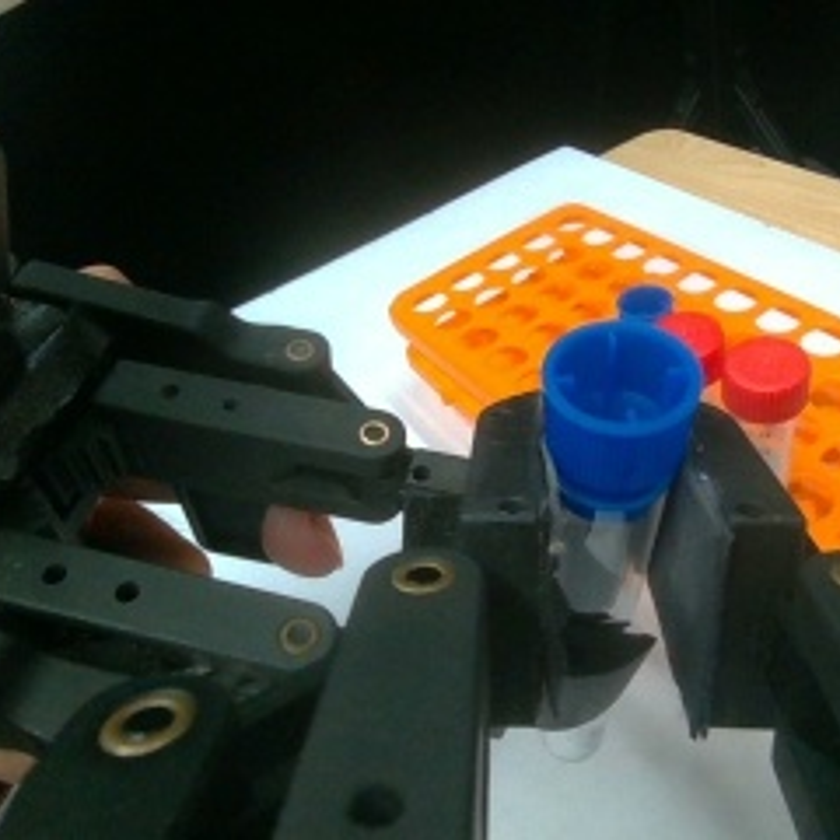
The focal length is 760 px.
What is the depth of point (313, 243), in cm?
107.5
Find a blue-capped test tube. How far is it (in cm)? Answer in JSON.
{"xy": [621, 376], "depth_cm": 7.6}
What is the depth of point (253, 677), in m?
0.097
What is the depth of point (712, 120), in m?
1.504
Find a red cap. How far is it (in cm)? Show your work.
Pixel: (768, 369)
Opposite edges: (722, 379), (806, 379)
Apparent span = 806 - 722 = 84 px
True span ≈ 1.9 cm
Depth = focal length × true span / apparent span = 760 × 1.9 / 84 = 17.2 cm
